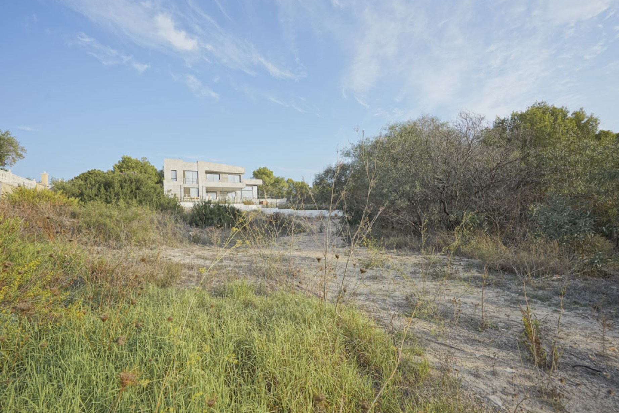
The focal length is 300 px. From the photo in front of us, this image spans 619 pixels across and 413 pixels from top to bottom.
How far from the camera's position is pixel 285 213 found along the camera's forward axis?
15.2m

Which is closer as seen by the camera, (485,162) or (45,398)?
(45,398)

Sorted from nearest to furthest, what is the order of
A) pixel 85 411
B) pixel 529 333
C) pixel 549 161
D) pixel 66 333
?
1. pixel 85 411
2. pixel 66 333
3. pixel 529 333
4. pixel 549 161

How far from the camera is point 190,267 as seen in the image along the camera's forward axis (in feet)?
18.4

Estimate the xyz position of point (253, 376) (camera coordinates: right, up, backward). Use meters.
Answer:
(-0.38, -1.15, -2.07)

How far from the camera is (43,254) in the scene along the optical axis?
154 inches

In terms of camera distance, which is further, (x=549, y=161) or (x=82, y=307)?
(x=549, y=161)

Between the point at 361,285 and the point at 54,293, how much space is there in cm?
373

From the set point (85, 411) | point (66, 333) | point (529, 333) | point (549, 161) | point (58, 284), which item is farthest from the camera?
point (549, 161)

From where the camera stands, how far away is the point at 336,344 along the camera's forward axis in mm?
2385

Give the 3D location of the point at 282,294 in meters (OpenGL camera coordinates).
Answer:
(-0.32, -1.05, -3.64)

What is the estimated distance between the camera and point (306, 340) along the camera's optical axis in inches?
92.0

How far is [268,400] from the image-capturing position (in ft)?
6.04

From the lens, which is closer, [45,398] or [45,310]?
[45,398]

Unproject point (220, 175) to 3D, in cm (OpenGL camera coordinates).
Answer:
(-1324, 456, -4558)

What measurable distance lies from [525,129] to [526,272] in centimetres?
790

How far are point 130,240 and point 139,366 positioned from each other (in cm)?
653

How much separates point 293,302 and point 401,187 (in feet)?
22.2

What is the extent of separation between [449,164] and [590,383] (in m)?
7.09

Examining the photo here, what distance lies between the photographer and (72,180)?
55.4 feet

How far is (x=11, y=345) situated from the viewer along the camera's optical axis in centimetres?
206

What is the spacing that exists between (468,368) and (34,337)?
10.6ft

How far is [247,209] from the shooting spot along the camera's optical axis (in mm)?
20579
